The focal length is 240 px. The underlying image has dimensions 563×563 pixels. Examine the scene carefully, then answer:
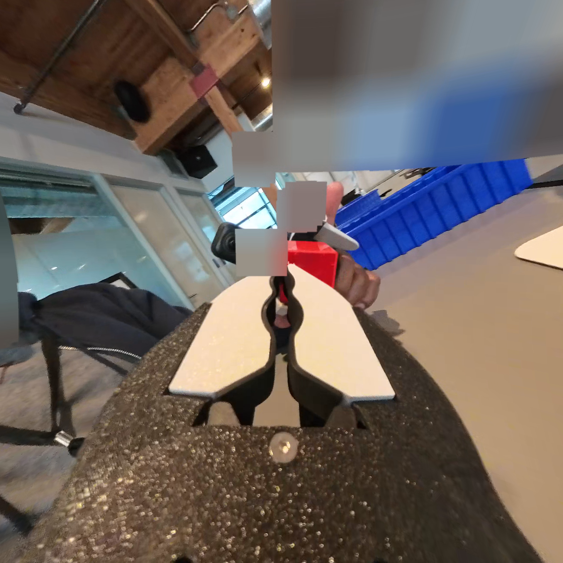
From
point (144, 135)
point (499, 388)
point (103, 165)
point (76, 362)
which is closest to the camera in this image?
point (499, 388)

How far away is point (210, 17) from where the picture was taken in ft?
8.730

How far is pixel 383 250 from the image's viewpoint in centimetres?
50.5

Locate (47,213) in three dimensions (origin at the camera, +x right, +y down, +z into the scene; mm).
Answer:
(-1820, -529, 1833)

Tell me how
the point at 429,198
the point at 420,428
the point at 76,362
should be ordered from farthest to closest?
the point at 429,198 > the point at 76,362 > the point at 420,428

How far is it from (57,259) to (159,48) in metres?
2.680

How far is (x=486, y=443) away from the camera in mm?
138

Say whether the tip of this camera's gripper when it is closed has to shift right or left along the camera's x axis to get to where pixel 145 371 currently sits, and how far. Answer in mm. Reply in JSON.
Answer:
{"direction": "left", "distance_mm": 40}

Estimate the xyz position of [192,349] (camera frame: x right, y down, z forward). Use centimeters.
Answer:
(-2.9, 2.2, 7.6)

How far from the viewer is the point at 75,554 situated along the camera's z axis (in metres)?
0.037

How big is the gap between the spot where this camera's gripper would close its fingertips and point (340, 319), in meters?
0.063

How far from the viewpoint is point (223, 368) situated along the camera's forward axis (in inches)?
2.76

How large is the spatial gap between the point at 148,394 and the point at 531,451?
188 millimetres

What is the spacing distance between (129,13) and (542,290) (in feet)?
11.865

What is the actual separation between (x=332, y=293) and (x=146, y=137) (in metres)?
4.052

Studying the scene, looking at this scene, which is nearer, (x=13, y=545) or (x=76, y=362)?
(x=13, y=545)

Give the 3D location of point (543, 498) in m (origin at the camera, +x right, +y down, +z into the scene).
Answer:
(0.121, 0.100, 0.109)

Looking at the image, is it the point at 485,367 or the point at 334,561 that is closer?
the point at 334,561

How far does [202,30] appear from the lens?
8.892 ft

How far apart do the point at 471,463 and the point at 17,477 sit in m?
0.329

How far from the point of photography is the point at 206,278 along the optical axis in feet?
10.633

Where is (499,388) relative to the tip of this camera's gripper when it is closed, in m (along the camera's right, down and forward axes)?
(0.149, 0.081, 0.017)

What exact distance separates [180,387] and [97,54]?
146.52 inches

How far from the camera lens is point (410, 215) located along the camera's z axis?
0.482 m

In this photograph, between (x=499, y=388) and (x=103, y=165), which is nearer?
(x=499, y=388)

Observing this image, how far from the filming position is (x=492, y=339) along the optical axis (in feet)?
0.653

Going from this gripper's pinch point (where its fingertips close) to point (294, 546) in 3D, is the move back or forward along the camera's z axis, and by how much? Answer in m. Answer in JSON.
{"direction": "back", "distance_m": 0.106}
